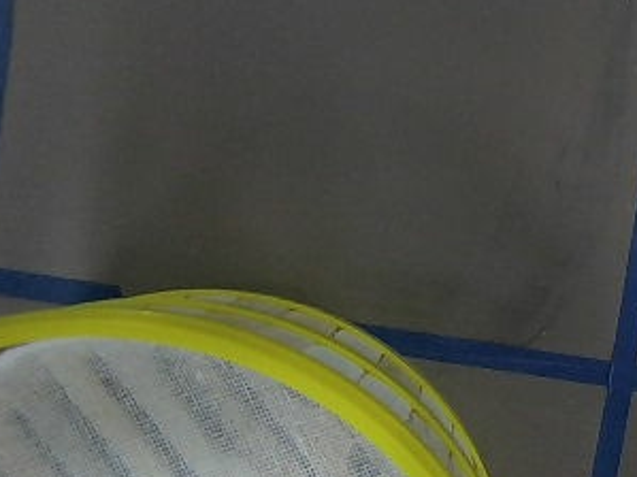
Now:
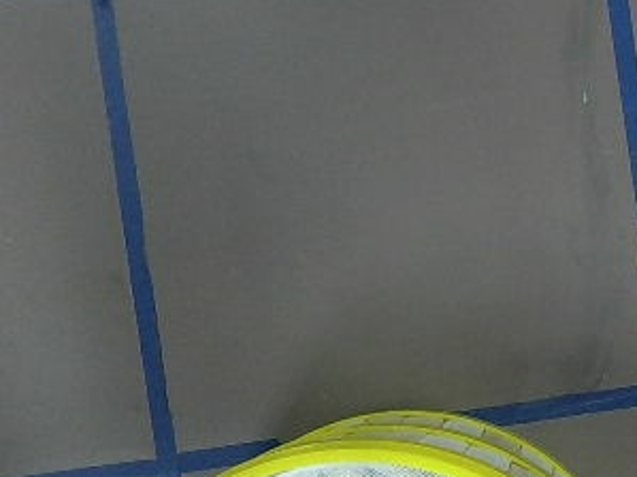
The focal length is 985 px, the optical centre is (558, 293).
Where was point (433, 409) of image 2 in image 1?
[326, 311]
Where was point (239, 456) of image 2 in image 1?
[63, 295]
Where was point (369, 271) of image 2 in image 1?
[298, 115]
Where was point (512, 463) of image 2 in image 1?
[413, 411]
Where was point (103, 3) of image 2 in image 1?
out of view
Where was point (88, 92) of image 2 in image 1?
out of view
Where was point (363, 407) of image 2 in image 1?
[239, 279]
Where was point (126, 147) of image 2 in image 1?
out of view
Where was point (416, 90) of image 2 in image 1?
out of view
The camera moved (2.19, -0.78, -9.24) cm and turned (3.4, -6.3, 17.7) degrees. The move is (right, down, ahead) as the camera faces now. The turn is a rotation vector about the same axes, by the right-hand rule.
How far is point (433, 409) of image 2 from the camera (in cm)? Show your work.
Match in image 1: (326, 311)
Lens distortion: small
With the camera's turn undone = (326, 311) rotated by (-3.4, 6.3, -17.7) degrees = (460, 420)
Disparity in x = 460 - 433 = 27 px
Pixels from centre = 460 - 558 = -98 px
Depth = (focal length * move right - pixels from centre * move ahead) / disparity = (985 * 2.19 - (-98) * (-9.24)) / 27 = (2157.15 - 905.52) / 27 = 1251.63 / 27 = 46.4 cm
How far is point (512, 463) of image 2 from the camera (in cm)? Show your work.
Match in image 1: (413, 411)
Lens distortion: small
With the camera's turn undone = (413, 411) rotated by (-3.4, 6.3, -17.7) degrees = (571, 491)
Disparity in x = 571 - 512 = 59 px
Pixels from centre = 571 - 558 = 13 px
Depth = (focal length * move right - pixels from centre * move ahead) / disparity = (985 * 2.19 - 13 * (-9.24)) / 59 = (2157.15 - (-120.12)) / 59 = 2277.27 / 59 = 38.6 cm
